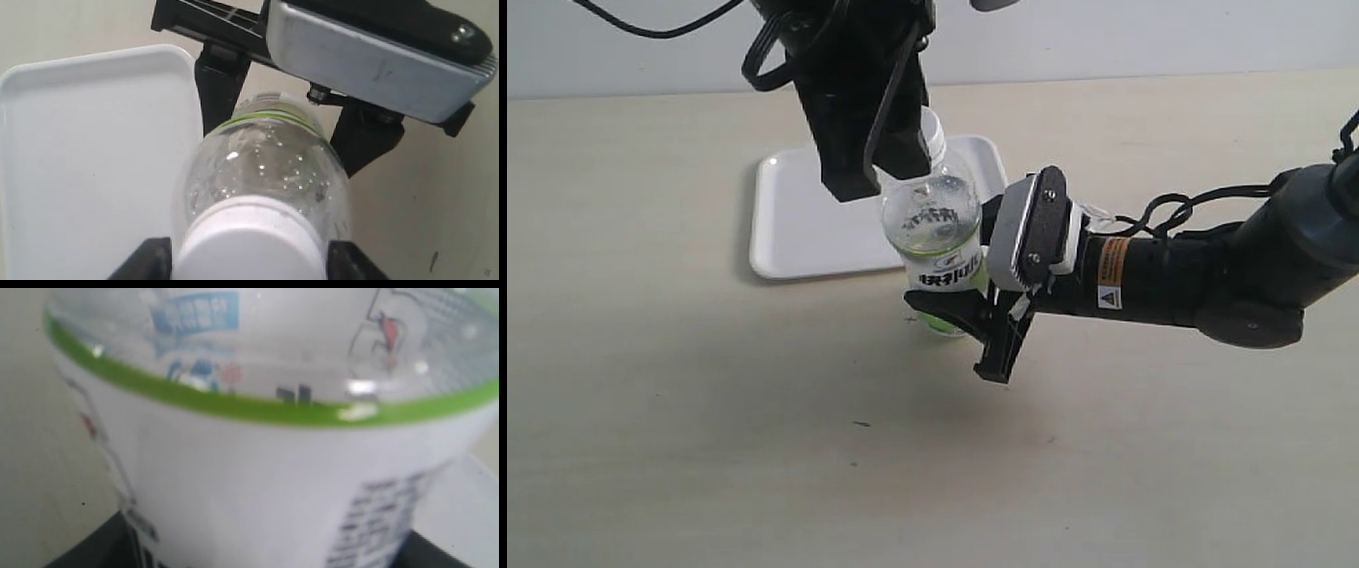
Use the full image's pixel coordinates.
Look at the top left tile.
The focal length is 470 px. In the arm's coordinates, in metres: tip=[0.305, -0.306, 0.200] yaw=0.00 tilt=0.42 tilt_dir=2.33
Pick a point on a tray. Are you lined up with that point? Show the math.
Tray: at (88, 181)
Going straight down, the gripper lands at: (344, 175)
Offset right in the image ≈ -0.214 m
Offset up in the image ≈ -0.012 m
Image right, in the arm's axes = (cos(yaw), sin(yaw)) = (cos(0.00), sin(0.00)) = (1.000, 0.000)
Image up, in the arm's axes = (-sin(yaw), cos(yaw)) = (0.000, 1.000)
Move = offset right * image right + offset up * image up = -0.214 * (1.000, 0.000) + (-0.012) * (0.000, 1.000) = (-0.214, -0.012) m
Goal = tip + move = (0.305, -0.306) + (-0.214, -0.012) = (0.091, -0.318) m
Distance to move = sqrt((-0.214)^2 + (-0.012)^2) = 0.214 m
Lined up (within 0.02 m)? 0.214 >= 0.02, so no
